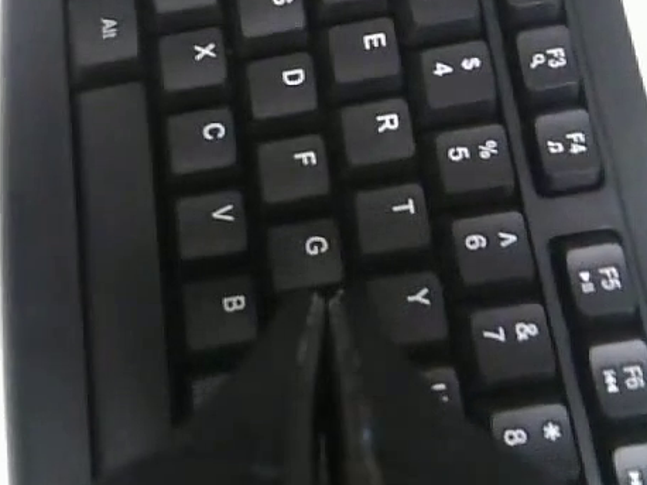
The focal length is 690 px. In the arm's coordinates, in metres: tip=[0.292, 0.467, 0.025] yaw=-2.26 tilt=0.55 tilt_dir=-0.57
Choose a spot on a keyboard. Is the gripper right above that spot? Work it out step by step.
Keyboard: at (284, 82)
Going straight down, the gripper lands at: (329, 372)
Gap right in the picture ≈ -0.011 m
Gap up in the picture ≈ 0.060 m
Picture right, in the arm's axes = (cos(yaw), sin(yaw)) = (cos(-2.26), sin(-2.26)) = (-0.636, -0.772)
Picture up, in the arm's axes = (-sin(yaw), cos(yaw)) = (0.772, -0.636)
Move = gap right * picture right + gap up * picture up = -0.011 * (-0.636, -0.772) + 0.060 * (0.772, -0.636) = (0.053, -0.030) m
Goal = tip + move = (0.292, 0.467) + (0.053, -0.030) = (0.345, 0.437) m
Distance to move = sqrt(0.053^2 + (-0.030)^2) = 0.061 m
Lined up (within 0.02 m)? 0.061 >= 0.02, so no
